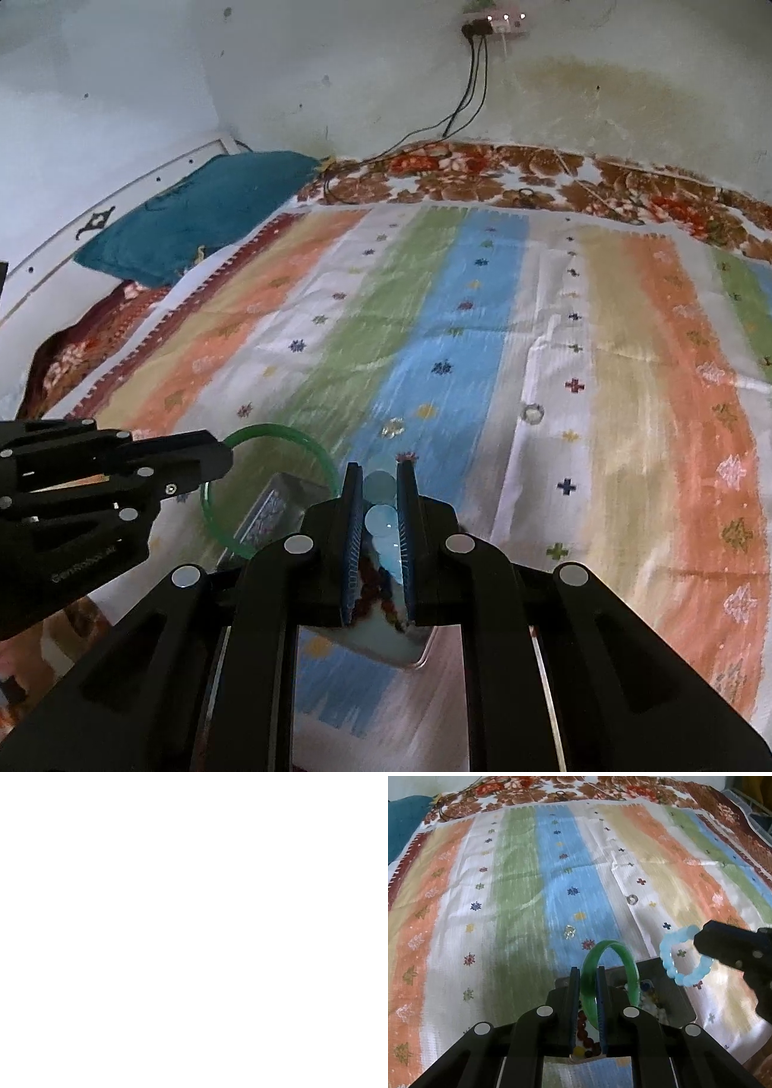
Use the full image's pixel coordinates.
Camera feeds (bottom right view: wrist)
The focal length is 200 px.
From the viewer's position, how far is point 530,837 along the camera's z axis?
481mm

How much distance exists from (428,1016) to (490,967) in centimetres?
13.1

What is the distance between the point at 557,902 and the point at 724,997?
0.334m

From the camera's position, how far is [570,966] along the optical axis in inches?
11.33

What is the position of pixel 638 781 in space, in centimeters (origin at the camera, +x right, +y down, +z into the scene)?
(27.9, -73.1, 74.9)

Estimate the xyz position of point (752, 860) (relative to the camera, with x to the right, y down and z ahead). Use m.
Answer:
(0.696, -0.283, 0.549)

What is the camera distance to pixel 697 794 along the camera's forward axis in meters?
0.763

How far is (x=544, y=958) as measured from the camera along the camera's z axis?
0.955 ft

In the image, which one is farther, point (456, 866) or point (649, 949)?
point (456, 866)

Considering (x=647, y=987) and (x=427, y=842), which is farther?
(x=427, y=842)

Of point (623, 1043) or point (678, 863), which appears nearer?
point (623, 1043)

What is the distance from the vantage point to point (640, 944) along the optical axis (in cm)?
31.3

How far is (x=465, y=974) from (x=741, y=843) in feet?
3.571

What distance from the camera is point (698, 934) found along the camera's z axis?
12.6 cm

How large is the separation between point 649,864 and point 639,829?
0.194 m

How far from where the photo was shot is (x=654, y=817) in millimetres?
613

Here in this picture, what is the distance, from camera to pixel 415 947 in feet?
0.911
